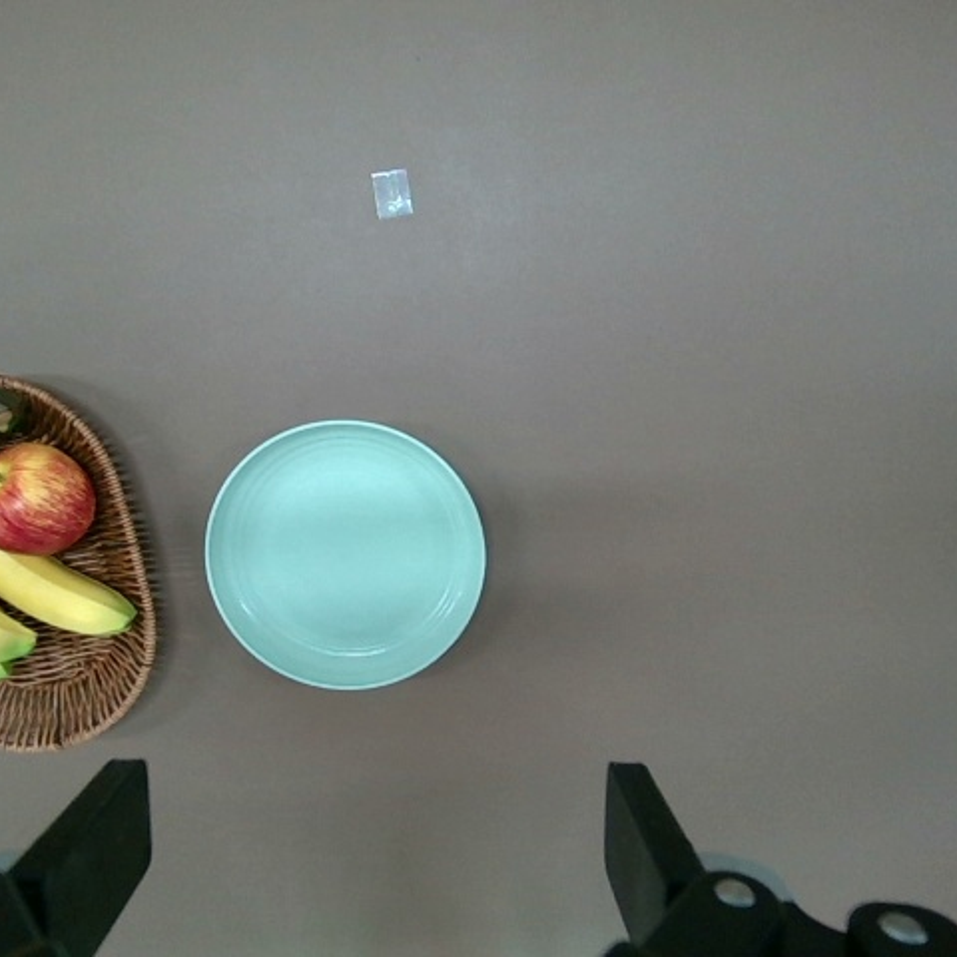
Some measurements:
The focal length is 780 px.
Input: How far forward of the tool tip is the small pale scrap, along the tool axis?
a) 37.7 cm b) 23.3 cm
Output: a
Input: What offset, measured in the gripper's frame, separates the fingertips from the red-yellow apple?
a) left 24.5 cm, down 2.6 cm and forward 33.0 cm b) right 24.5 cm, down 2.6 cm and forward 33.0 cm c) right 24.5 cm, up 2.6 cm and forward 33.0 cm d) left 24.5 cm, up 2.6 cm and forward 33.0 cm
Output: d
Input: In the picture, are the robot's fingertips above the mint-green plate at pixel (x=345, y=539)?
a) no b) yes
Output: a
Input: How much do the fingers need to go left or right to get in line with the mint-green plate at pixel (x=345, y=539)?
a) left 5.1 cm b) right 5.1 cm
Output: a
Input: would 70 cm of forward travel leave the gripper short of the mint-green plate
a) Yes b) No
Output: b
